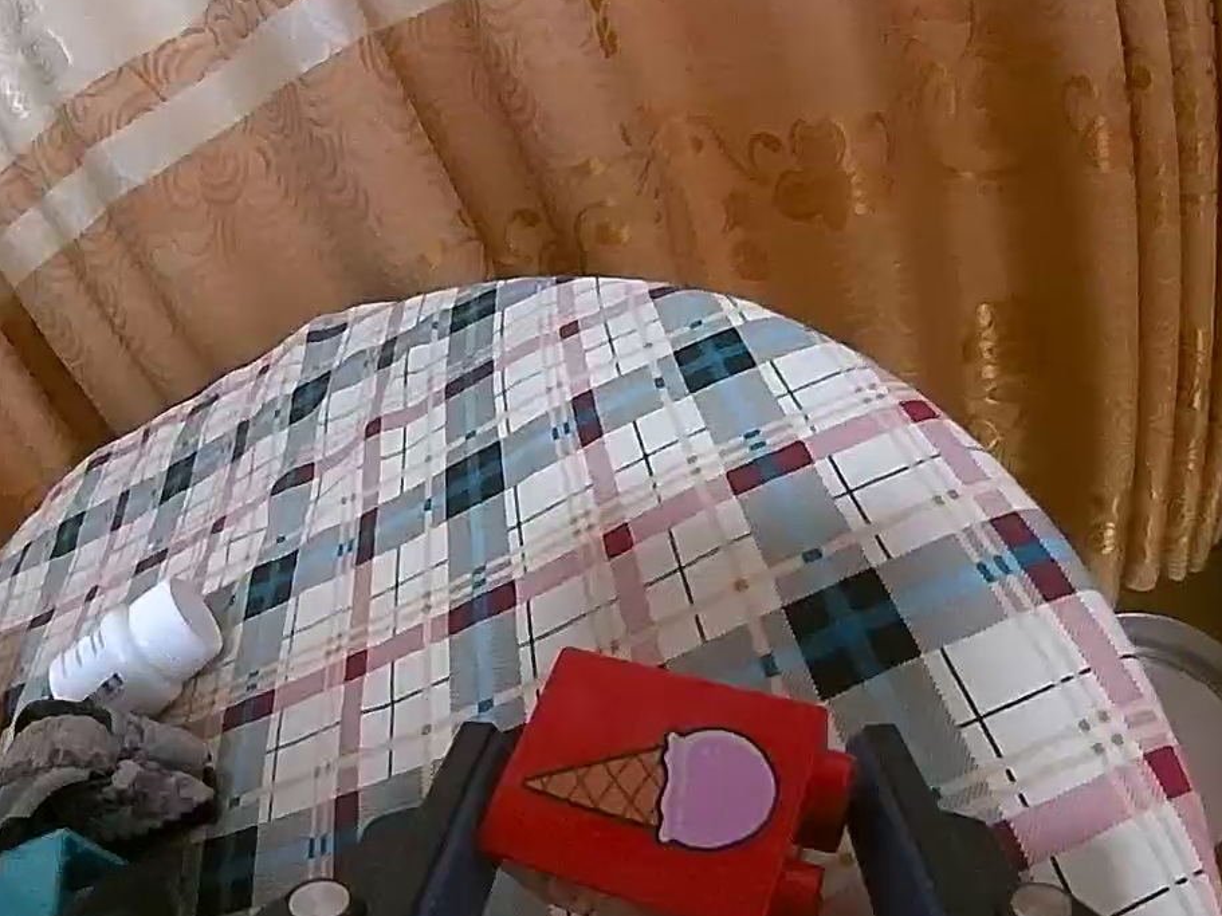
real length of the red block? Measure in cm. 4.3 cm
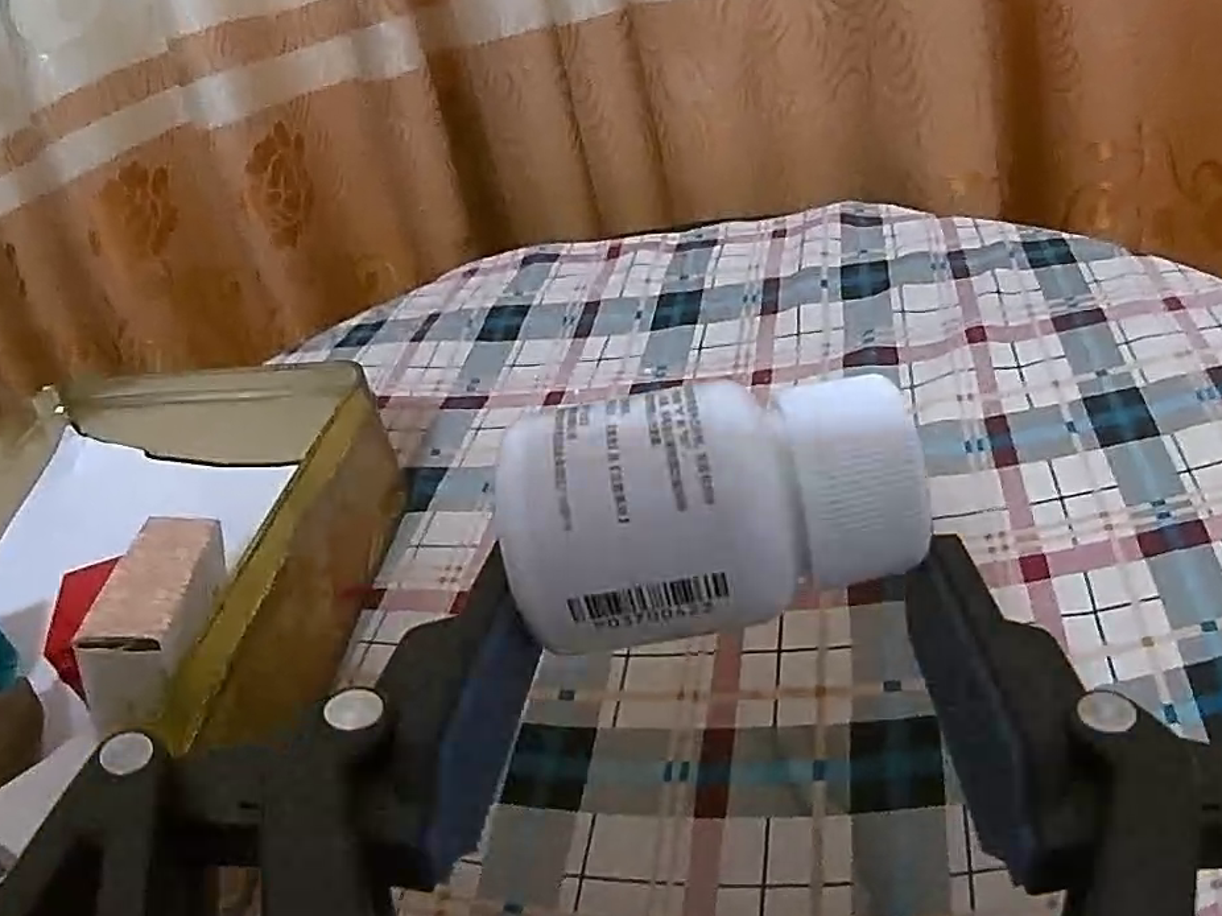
real length of the white pill bottle? Measure in cm. 5.5 cm
